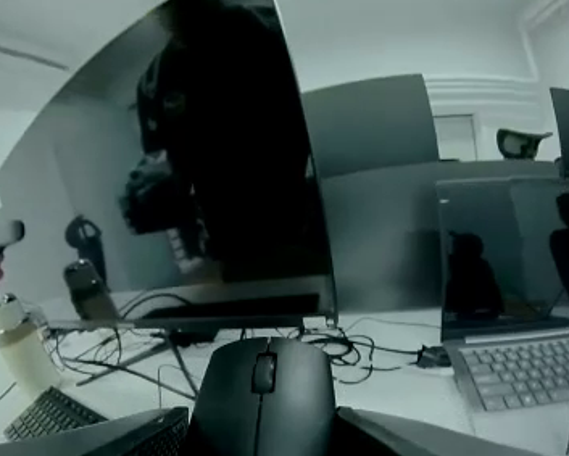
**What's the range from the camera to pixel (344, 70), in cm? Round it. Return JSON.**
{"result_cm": 289}

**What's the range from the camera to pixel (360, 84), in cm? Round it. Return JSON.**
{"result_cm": 53}

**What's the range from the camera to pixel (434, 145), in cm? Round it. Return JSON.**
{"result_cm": 51}

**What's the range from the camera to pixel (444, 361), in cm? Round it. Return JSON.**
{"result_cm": 27}

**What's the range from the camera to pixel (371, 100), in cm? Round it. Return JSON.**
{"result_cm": 53}

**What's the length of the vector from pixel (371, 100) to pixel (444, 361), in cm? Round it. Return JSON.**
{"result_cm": 53}

